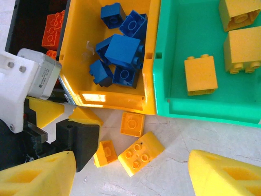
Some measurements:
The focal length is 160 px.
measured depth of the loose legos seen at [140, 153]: 209 millimetres
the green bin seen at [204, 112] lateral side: Right
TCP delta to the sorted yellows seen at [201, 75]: 80 millimetres to the right; 16 millimetres up; 107 millimetres forward
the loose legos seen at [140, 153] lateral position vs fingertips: 14 millimetres to the right
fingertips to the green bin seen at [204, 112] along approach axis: 82 millimetres
